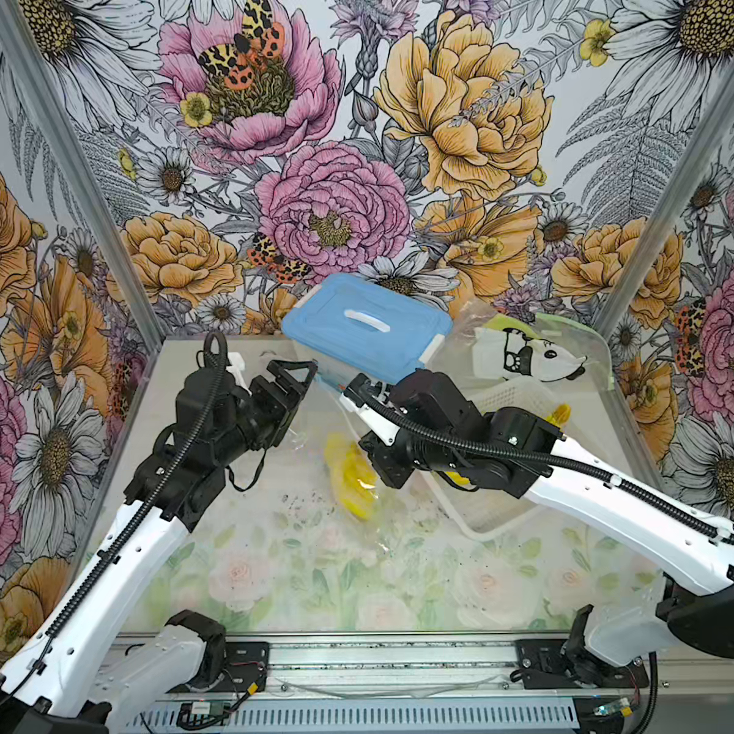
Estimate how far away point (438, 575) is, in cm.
85.2
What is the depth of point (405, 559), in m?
0.872
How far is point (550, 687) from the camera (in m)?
0.734
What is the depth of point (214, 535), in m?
0.904
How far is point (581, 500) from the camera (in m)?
0.445
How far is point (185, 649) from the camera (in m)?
0.614
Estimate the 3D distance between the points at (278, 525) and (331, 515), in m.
0.105
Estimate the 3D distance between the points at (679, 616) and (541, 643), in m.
0.386
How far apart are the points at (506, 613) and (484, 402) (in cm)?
40.4
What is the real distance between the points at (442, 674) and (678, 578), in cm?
45.9
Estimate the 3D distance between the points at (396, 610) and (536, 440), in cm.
50.5
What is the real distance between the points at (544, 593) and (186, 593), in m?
0.640
